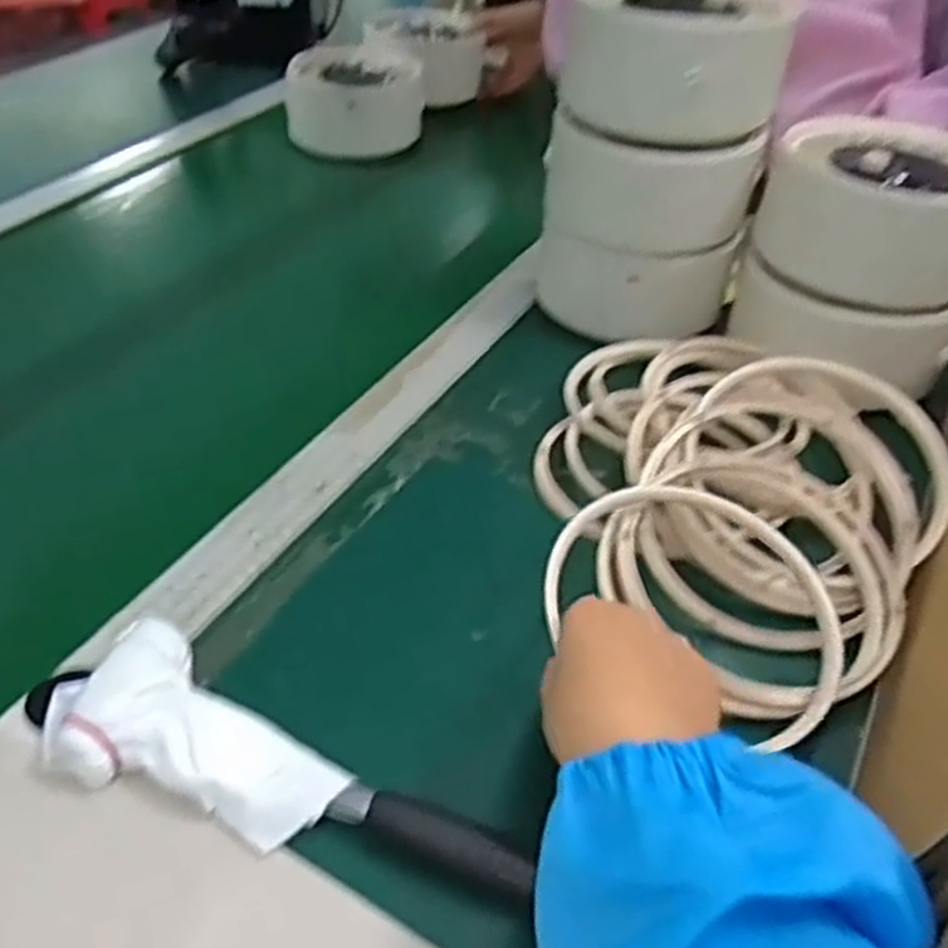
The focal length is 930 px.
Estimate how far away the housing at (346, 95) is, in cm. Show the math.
Edges: (284, 102), (424, 102)
Actual span ≈ 14.8 cm
Span in pixels = 424 - 284 = 140 px
Distance = focal length * actual span / span in pixels = 930 * 14.8 / 140 = 98.3 cm
